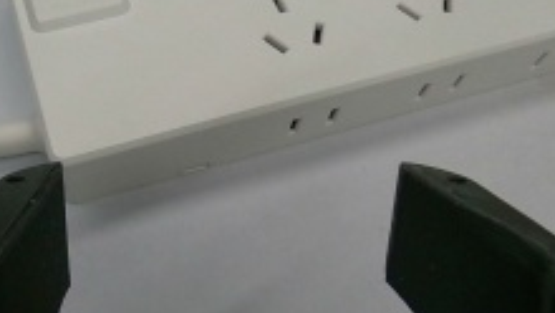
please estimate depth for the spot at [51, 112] ~141 mm
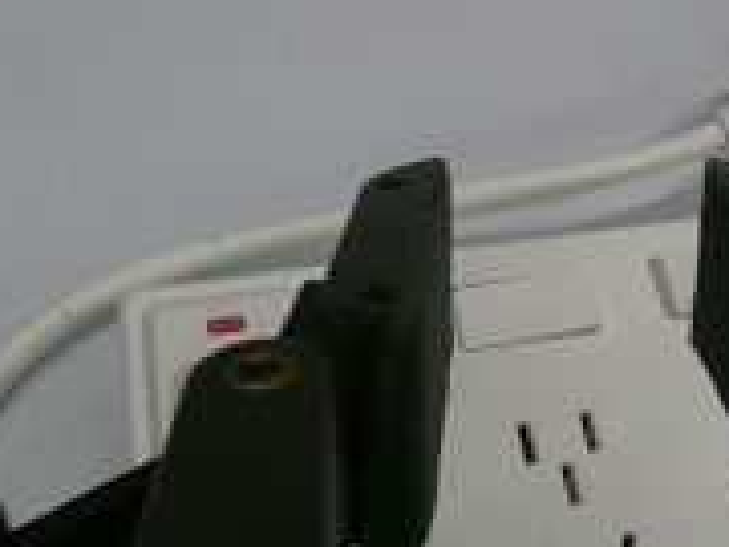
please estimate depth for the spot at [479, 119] ~223 mm
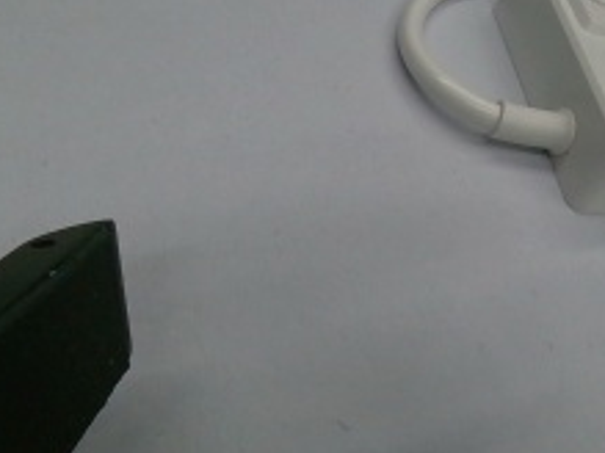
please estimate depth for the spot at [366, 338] ~123 mm
